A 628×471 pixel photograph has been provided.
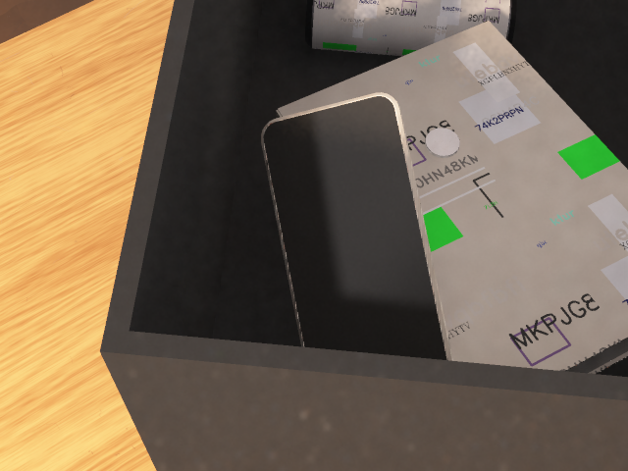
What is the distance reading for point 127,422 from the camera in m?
0.52

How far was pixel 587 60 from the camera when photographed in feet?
2.14

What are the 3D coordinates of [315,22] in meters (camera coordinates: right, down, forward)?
(0.001, -0.137, 0.604)

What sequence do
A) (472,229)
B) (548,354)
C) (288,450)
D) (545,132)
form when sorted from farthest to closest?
1. (545,132)
2. (472,229)
3. (548,354)
4. (288,450)

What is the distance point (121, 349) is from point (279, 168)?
17.5 centimetres

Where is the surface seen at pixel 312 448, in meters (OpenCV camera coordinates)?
(-0.001, 0.088, 0.388)

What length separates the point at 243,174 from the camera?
1.969 ft

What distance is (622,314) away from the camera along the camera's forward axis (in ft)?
1.50

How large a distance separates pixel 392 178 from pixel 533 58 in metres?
0.25

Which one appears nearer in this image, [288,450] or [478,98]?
[288,450]

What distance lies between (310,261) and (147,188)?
13.5 centimetres

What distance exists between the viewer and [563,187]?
502 mm

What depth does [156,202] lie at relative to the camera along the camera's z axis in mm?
342

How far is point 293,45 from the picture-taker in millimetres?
651

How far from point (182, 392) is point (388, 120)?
0.583 feet

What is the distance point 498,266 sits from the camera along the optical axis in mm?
476

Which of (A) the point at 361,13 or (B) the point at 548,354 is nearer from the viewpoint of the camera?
(B) the point at 548,354
